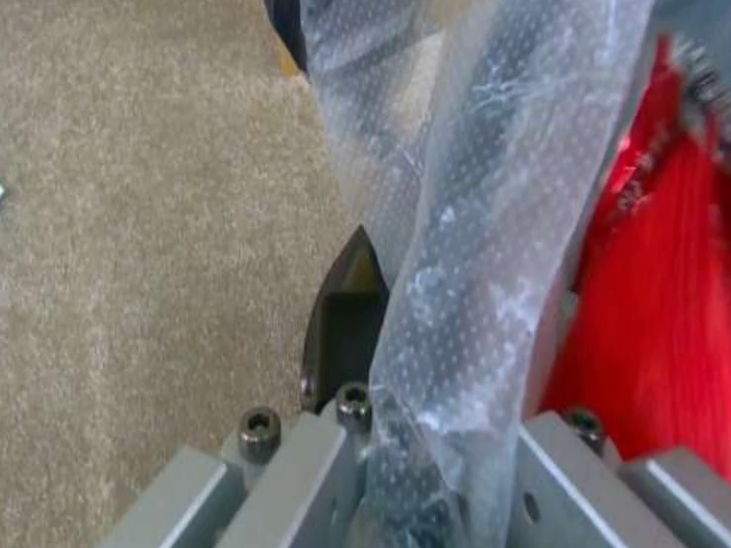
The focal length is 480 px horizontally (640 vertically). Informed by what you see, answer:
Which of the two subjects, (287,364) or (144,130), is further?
(144,130)

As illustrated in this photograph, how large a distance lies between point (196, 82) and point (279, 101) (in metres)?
0.085

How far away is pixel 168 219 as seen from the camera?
1.410 ft

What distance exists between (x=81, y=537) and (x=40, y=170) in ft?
0.811

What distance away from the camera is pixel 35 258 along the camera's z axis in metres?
0.395

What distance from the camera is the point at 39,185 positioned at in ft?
1.366

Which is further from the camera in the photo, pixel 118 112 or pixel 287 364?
pixel 118 112

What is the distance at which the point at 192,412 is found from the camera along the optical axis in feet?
1.248

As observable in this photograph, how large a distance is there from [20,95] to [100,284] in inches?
6.87

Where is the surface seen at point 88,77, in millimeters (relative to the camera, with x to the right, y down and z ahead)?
(-273, -146, 461)

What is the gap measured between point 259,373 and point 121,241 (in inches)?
6.02

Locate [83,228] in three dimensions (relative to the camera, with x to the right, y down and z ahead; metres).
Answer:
(-0.249, -0.030, 0.411)

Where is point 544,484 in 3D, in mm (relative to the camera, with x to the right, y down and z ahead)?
(29, 26, 81)

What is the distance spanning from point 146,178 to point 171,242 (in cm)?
5.7

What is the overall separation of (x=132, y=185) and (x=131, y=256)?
2.17 inches

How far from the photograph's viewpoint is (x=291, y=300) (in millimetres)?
427

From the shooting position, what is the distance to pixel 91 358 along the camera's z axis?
0.379 meters

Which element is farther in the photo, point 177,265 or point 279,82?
point 279,82

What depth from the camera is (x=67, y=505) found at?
342 mm

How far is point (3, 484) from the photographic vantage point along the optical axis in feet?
1.109

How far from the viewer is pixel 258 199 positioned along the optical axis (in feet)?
1.488
